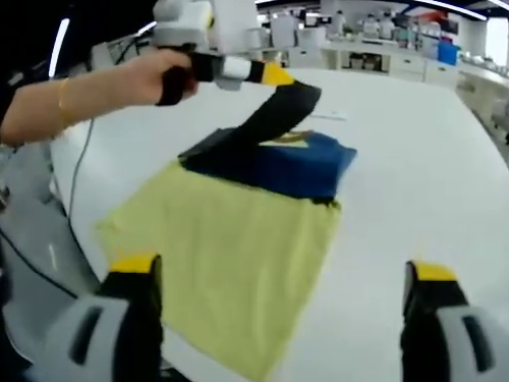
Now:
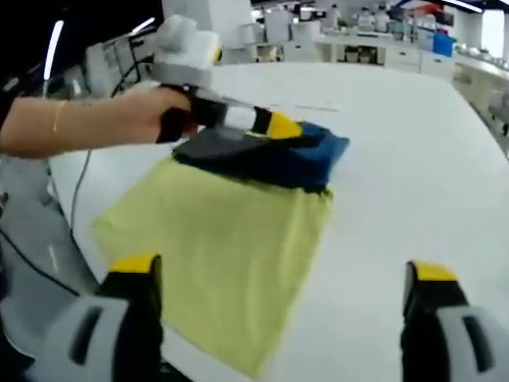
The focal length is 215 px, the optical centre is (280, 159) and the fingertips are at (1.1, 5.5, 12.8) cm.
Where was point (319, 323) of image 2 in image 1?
[325, 331]
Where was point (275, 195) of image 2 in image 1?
[282, 204]
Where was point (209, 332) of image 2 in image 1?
[213, 337]
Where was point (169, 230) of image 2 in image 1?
[174, 234]
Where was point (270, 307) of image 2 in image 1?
[276, 314]
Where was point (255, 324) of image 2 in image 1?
[262, 331]
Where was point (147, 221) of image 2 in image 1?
[151, 225]
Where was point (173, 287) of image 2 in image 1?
[177, 291]
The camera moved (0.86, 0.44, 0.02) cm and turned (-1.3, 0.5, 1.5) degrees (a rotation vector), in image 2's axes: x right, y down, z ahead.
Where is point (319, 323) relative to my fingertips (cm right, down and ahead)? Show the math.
Same point in image 1: (325, 331)
Lens distortion: too large to triangulate
Depth: about 15.4 cm
Right of the camera: about 3.6 cm
Down from the camera: about 15.2 cm
Offset = (right, down, depth) - fingertips = (3.6, 15.2, 15.4) - (1.1, 5.5, 12.8) = (2.5, 9.7, 2.6) cm
Between the fingers? no
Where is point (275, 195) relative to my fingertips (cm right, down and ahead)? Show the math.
Same point in image 1: (282, 204)
Lens distortion: small
With the camera's turn undone = (282, 204) rotated by (1.3, -0.5, -1.5) degrees = (281, 199)
Parallax in x = 281 - 275 = 6 px, too small to triangulate
Depth: about 29.0 cm
Right of the camera = (x - centre x) * depth / focal length = (275 - 280) * 29.0 / 215 = -0.7 cm
Down from the camera = (y - centre y) * depth / focal length = (195 - 159) * 29.0 / 215 = 4.9 cm
Offset = (right, down, depth) - fingertips = (-0.7, 4.9, 29.0) - (1.1, 5.5, 12.8) = (-1.8, -0.6, 16.2) cm
Between the fingers? no
